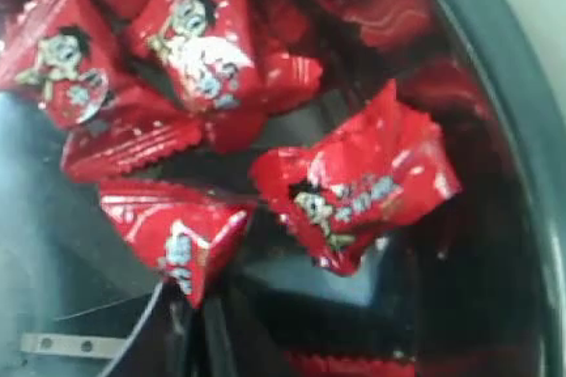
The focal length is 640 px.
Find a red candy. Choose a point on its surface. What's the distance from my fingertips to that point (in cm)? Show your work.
Where the fingertips would meet: pixel (200, 327), depth ≈ 12.0 cm
Red candy: pixel (186, 232), depth ≈ 10.4 cm
Forward = object depth − fingertip depth = 10.4 − 12.0 = -1.6 cm
Right of the fingertips ≈ -0.2 cm
Down from the fingertips ≈ -1.9 cm
Total distance = √(forward² + right² + down²) = √((-1.6)² + (-0.2)² + (-1.9)²) = 2.5 cm
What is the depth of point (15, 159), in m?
0.138
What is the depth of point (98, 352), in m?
0.135
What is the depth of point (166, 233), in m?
0.106
